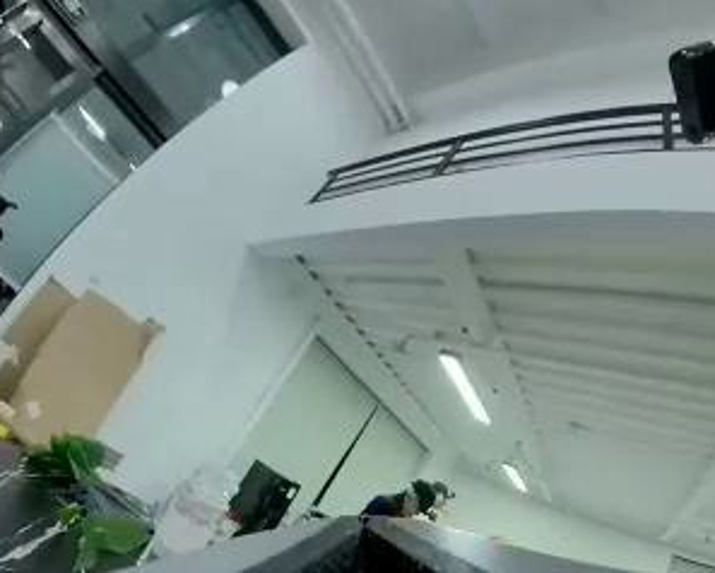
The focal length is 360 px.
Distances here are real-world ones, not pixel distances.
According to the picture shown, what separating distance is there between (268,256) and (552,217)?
2.58 metres

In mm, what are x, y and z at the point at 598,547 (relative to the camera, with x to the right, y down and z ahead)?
(3548, 3675, 3864)

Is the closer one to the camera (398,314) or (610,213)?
(610,213)

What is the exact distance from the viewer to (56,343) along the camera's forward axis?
2.23 metres

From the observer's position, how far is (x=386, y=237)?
2.32 metres

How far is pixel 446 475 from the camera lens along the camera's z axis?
18.178ft

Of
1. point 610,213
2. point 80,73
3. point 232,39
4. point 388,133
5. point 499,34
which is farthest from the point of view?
point 388,133

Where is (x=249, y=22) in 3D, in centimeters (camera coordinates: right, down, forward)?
(-117.5, -294.8, 361.3)

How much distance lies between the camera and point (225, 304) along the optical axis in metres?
3.29

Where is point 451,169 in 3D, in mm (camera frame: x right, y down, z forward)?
(707, -901, 2727)

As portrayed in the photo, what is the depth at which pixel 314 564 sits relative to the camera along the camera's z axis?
0.07 m

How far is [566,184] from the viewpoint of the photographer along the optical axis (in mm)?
1596

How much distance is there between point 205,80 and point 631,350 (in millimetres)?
4350

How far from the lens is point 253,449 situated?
3587 millimetres

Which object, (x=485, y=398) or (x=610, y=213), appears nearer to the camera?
(x=610, y=213)

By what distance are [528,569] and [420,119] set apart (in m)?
4.74

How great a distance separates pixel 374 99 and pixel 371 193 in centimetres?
220.2

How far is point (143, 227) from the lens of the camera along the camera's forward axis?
2794mm

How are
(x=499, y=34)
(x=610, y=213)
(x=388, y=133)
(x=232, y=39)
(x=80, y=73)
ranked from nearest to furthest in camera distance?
(x=610, y=213) → (x=80, y=73) → (x=499, y=34) → (x=232, y=39) → (x=388, y=133)

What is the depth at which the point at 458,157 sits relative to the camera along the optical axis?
110.65 inches

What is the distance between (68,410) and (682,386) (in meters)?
4.51

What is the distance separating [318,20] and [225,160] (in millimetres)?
2004
